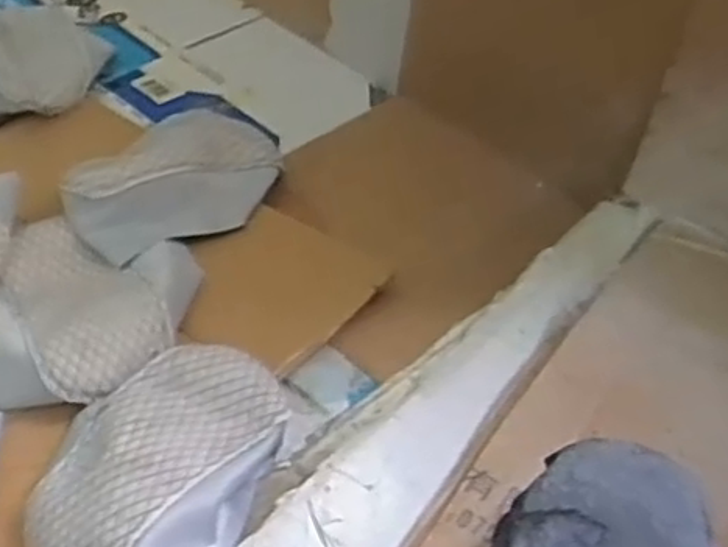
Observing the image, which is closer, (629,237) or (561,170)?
(629,237)

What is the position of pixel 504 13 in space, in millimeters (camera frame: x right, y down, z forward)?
(171, -318, 1207)

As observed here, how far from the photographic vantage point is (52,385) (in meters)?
0.931

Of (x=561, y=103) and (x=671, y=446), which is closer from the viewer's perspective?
(x=671, y=446)

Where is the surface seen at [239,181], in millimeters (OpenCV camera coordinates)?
(-149, -108, 1135)

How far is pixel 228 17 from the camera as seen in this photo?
1514 millimetres

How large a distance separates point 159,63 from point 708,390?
93.8 cm

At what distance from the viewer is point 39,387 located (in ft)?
3.049

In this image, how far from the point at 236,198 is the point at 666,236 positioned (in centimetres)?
49.1

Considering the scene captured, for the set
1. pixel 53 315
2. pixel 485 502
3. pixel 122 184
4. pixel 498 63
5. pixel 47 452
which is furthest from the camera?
pixel 498 63

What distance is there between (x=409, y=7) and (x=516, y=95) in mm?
219

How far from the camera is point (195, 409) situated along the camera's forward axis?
2.957ft

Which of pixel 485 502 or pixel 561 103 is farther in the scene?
pixel 561 103

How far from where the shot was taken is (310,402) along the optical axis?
39.40 inches

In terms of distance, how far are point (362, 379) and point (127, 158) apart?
38.6cm

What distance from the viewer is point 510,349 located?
0.968 meters

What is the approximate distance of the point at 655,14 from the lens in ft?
3.312

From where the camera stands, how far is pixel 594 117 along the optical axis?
1.126 metres

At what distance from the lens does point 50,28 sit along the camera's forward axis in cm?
139.6

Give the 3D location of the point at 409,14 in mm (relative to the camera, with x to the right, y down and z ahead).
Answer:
(60, -351, 1334)

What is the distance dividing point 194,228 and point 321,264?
0.517 ft

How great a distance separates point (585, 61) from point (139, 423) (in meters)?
0.645

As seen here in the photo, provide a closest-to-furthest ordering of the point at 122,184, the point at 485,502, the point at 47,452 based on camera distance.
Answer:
1. the point at 485,502
2. the point at 47,452
3. the point at 122,184
